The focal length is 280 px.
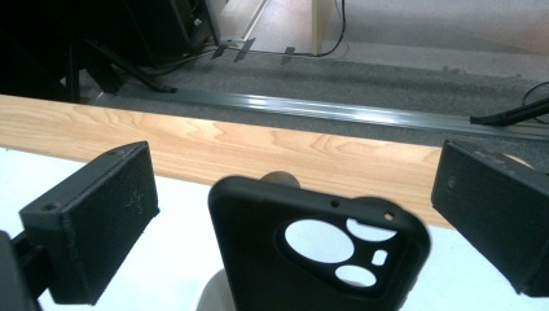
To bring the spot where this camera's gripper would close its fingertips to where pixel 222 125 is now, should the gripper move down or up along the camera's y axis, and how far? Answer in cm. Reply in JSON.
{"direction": "up", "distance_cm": 4.6}

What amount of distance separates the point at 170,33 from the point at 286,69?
60.3 cm

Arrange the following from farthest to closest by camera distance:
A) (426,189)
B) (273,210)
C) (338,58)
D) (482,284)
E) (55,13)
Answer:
(338,58) → (55,13) → (426,189) → (482,284) → (273,210)

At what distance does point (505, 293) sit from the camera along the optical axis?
20.5 centimetres

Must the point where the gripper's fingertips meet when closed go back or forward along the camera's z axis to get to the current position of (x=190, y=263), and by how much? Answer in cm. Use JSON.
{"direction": "forward", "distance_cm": 13.3}

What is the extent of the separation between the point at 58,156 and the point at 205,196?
0.24 meters

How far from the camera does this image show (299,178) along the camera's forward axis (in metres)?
0.31

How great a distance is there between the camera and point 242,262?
0.12 m

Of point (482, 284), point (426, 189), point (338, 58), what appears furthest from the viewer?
point (338, 58)

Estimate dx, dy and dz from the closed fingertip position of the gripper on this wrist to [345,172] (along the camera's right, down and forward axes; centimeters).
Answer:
(6.8, 1.3, 19.3)

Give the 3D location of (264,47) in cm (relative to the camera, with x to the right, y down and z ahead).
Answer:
(-5.1, -59.6, 155.4)

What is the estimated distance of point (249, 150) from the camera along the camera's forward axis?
33.6 cm

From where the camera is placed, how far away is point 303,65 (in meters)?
1.43

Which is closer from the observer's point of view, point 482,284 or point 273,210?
point 273,210

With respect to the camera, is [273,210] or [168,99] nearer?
[273,210]

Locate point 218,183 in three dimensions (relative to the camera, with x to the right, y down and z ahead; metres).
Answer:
(-0.020, 0.010, 0.101)

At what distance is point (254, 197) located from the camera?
9.7 centimetres

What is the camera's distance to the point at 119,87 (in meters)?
1.48

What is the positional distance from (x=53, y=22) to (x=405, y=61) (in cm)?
155.7

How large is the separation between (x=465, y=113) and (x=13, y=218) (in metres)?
1.36

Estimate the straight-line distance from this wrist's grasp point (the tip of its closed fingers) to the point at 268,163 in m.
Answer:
0.21

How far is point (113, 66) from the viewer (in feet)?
4.73

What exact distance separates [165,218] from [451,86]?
1.34 meters

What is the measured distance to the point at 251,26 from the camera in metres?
1.69

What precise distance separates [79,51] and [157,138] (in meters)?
1.22

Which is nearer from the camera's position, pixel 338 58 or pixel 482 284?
pixel 482 284

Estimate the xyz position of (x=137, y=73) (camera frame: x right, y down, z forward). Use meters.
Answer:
(-0.663, -0.399, 1.365)
